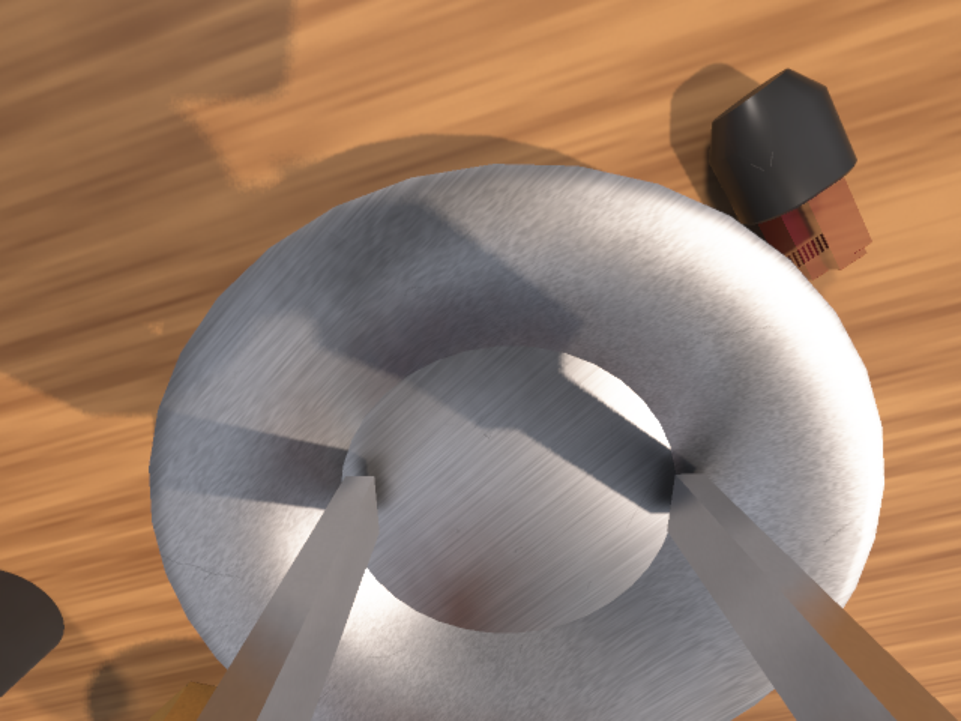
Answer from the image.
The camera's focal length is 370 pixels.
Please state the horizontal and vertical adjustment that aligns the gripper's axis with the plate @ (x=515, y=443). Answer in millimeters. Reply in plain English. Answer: It needs 2 mm left and 14 mm up.
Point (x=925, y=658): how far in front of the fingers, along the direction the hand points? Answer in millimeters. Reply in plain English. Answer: About 8 mm along the axis.
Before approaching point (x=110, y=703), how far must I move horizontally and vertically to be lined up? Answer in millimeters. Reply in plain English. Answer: Jog 128 mm left and 81 mm down.
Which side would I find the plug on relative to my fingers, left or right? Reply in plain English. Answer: It's right for the plug.
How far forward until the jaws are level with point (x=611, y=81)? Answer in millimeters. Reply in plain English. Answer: Approximately 7 mm.
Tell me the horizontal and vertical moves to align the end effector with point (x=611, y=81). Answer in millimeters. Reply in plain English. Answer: Roughly 15 mm right and 88 mm up.
